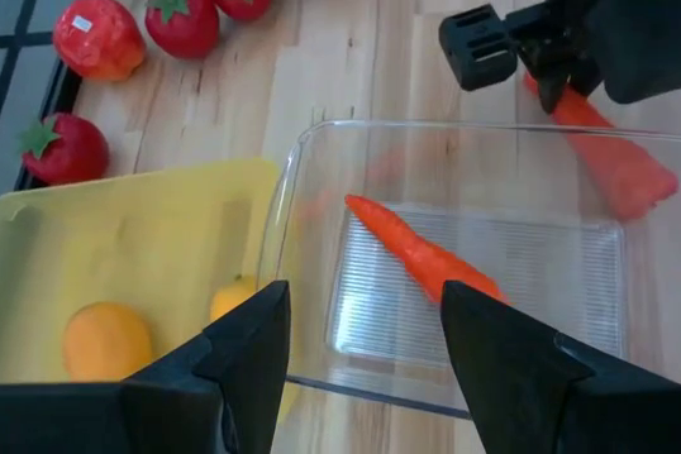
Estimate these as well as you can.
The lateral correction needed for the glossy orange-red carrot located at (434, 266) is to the right.
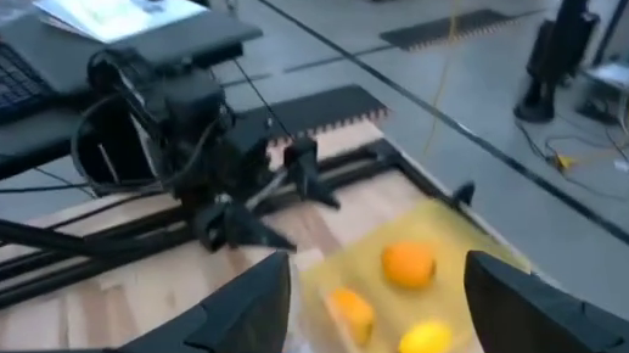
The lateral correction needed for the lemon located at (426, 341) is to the right.
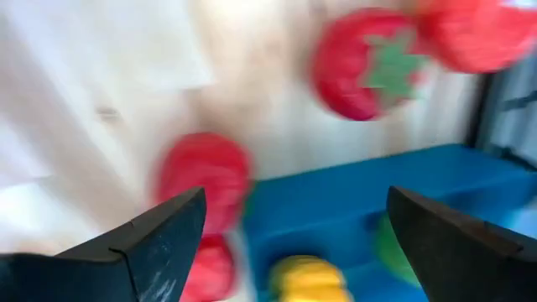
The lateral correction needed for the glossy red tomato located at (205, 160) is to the left.
